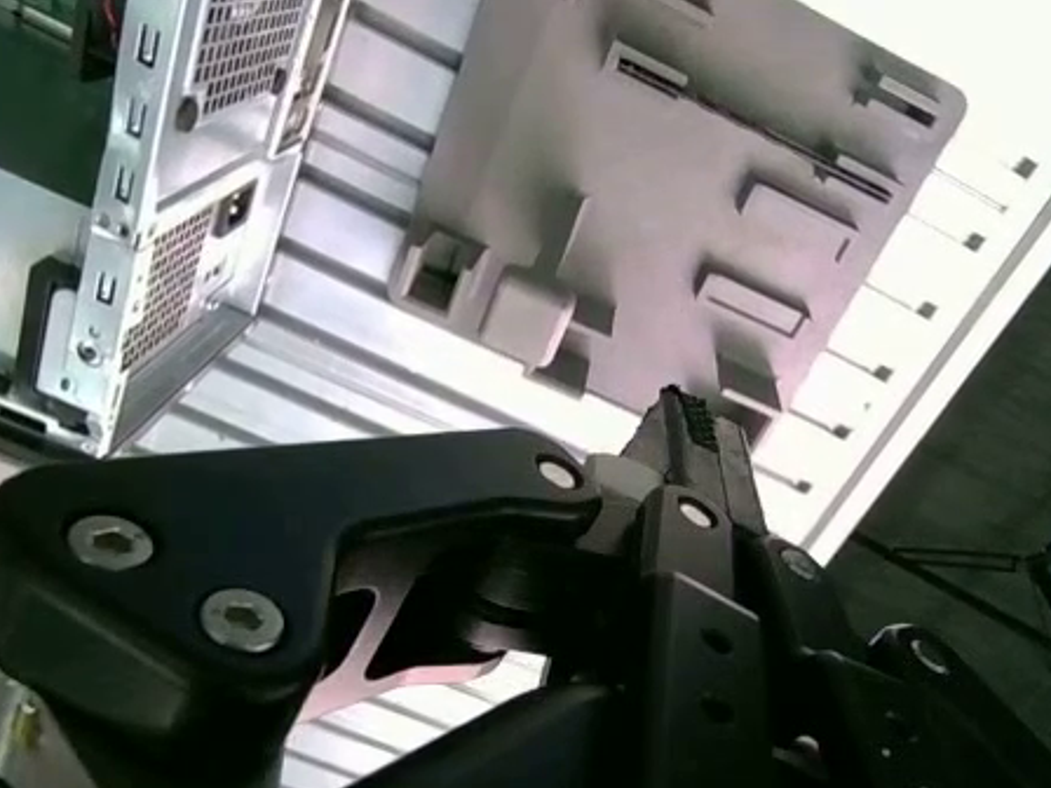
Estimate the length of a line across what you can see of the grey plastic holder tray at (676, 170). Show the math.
Real size: about 21.5 cm
Edges: (458, 78), (857, 287)
Size in the image = sqrt((857 - 458)^2 + (287 - 78)^2) = 450 px
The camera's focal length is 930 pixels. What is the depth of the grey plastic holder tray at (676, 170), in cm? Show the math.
Depth = focal length * real size / size in the image = 930 * 21.5 / 450 = 44.4 cm
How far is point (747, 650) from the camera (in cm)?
9.6
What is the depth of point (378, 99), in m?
0.434
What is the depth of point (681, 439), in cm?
15.0
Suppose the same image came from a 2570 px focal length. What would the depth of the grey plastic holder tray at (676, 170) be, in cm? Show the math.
Depth = focal length * real size / size in the image = 2570 * 21.5 / 450 = 122.8 cm
